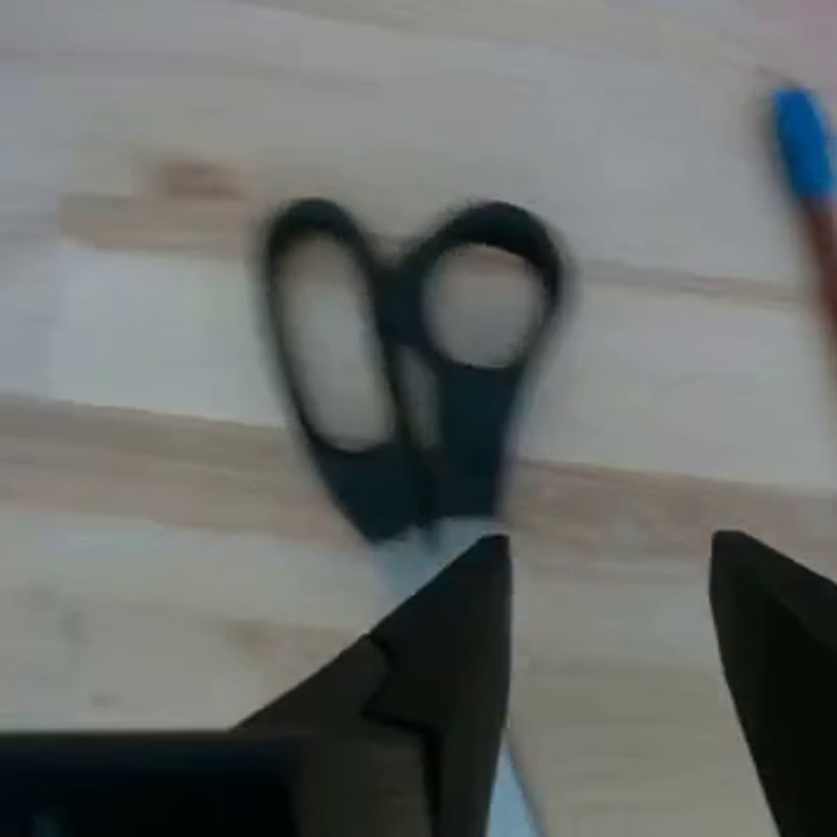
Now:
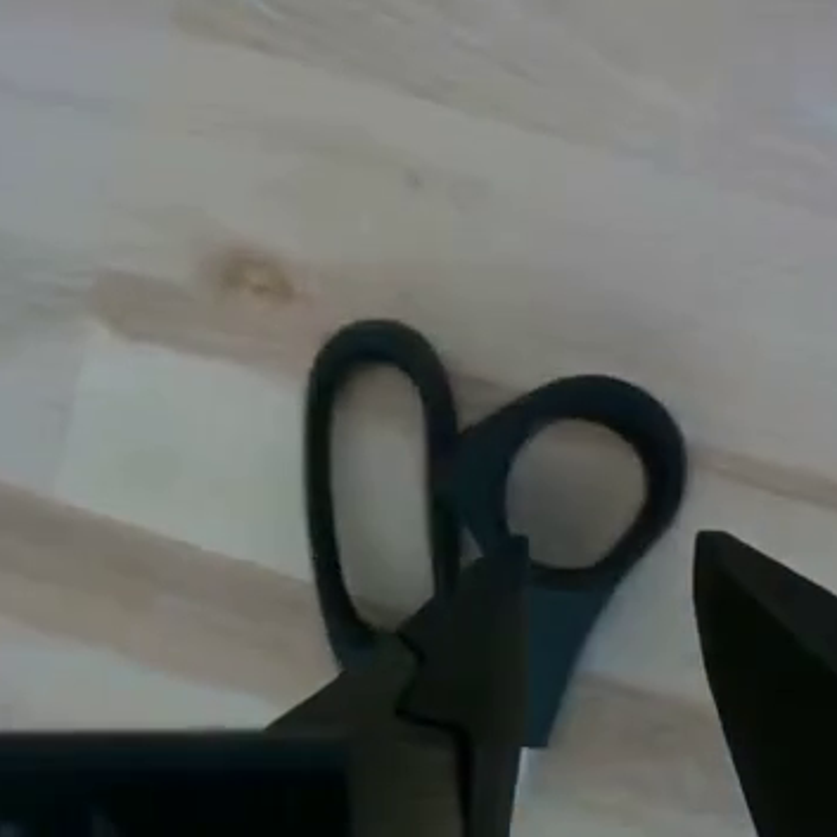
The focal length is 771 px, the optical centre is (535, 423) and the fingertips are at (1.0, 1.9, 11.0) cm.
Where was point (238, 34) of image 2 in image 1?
out of view
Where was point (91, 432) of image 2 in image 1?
[75, 336]
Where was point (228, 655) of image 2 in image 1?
[228, 503]
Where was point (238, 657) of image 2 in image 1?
[237, 504]
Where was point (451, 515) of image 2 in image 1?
[390, 342]
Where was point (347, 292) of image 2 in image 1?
[272, 178]
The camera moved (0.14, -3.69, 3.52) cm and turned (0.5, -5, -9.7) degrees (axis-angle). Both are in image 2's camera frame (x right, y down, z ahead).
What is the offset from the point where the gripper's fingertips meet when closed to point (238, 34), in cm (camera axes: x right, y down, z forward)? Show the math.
In image 1: out of view, so can't triangulate
Depth ~ 14.4 cm
Right of the camera = (x - centre x) * depth / focal length = (238 - 535) * 14.4 / 771 = -5.5 cm
Down from the camera = (y - centre y) * depth / focal length = (34 - 423) * 14.4 / 771 = -7.3 cm
Offset = (right, down, depth) - fingertips = (-5.5, -7.3, 14.4) - (1.0, 1.9, 11.0) = (-6.5, -9.2, 3.4) cm
Between the fingers? no
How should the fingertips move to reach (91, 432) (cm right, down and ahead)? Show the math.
In image 1: (75, 336)
Lens distortion: small
Corrected for the turn = (75, 336) rotated by (-0.5, 5, 9.7) degrees = (181, 279)
Shift in y = 279 - 432 = -153 px
Pixels from centre = 279 - 423 = -144 px
Depth = (focal length * move down - pixels from centre * move ahead) / shift = (771 * (-3.69) - (-144) * 3.52) / (-153) = (-2844.99 - (-506.88)) / (-153) = -2338.11 / (-153) = 15.3 cm
Right of the camera = (x - centre x) * depth / focal length = (91 - 535) * 15.3 / 771 = -8.8 cm
Down from the camera = (y - centre y) * depth / focal length = (432 - 423) * 15.3 / 771 = 0.2 cm
Offset = (right, down, depth) - fingertips = (-8.8, 0.2, 15.3) - (1.0, 1.9, 11.0) = (-9.8, -1.7, 4.3) cm
Between the fingers? no
